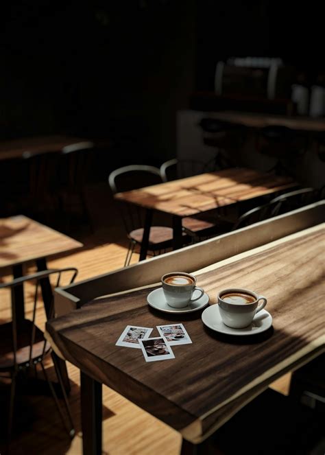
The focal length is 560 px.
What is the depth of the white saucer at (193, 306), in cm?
182.4
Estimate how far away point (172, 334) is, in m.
1.67
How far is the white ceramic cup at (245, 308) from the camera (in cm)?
163.3
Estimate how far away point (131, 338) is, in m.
1.65
